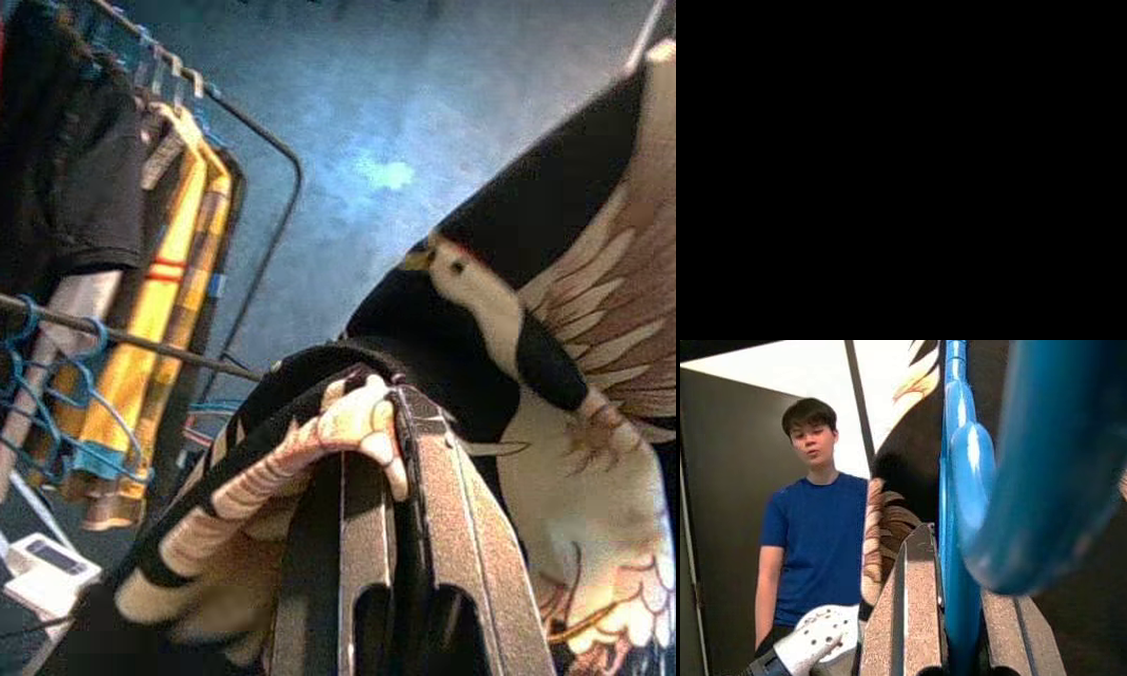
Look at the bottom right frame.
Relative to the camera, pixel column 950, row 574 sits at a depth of 0.074 m.
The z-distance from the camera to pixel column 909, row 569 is 0.080 m.
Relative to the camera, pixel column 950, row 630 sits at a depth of 0.075 m.
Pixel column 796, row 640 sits 0.342 m from the camera.
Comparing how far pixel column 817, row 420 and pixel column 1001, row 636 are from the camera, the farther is pixel column 817, row 420.
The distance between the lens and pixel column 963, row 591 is 0.073 m.
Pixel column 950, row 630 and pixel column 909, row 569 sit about 0.013 m from each other.
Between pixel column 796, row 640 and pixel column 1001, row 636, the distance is 0.301 m.
